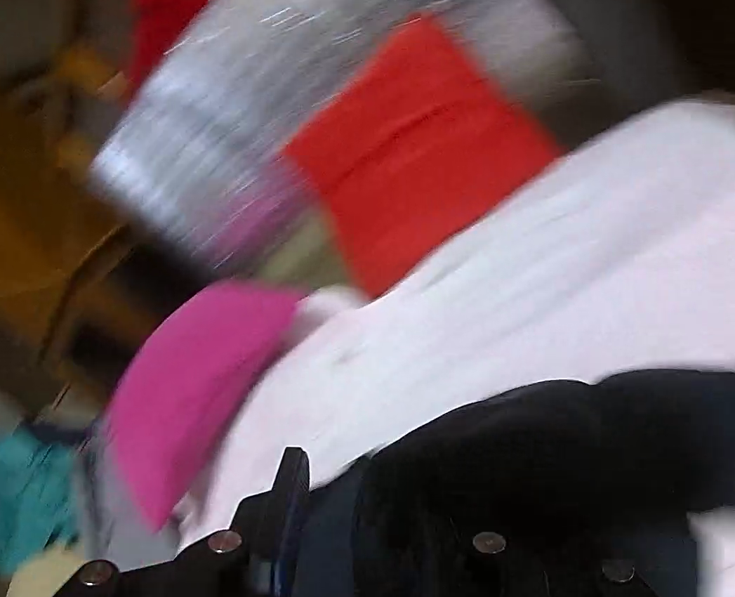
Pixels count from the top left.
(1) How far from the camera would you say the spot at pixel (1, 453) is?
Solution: approximately 28.5 inches
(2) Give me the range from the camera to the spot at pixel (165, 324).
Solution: approximately 24.0 inches
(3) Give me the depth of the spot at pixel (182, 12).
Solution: approximately 25.3 inches
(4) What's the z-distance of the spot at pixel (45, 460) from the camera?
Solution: approximately 29.1 inches
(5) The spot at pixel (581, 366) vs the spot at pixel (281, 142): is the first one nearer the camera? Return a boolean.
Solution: true
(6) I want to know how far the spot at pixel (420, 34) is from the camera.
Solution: approximately 24.8 inches
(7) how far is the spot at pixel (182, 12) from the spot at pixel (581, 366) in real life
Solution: approximately 34.1 inches
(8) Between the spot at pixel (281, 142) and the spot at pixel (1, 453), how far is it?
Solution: approximately 39.3 inches
